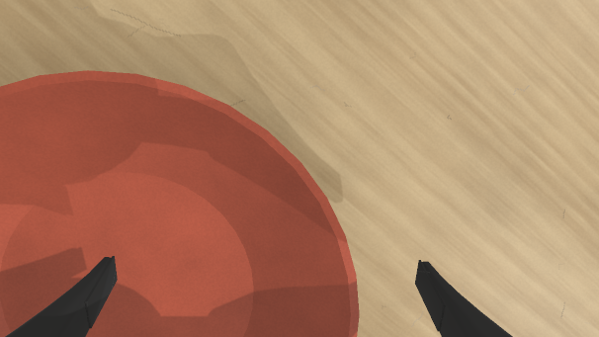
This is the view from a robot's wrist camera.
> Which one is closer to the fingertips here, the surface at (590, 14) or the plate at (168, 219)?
the plate
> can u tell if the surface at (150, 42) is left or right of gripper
left
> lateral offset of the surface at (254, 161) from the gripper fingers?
left: 0.4 cm
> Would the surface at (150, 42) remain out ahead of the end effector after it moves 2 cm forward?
yes
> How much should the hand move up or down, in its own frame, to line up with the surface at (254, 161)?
up: 3.3 cm
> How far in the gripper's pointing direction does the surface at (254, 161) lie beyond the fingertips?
1.4 cm
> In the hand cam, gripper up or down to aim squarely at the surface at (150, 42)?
up
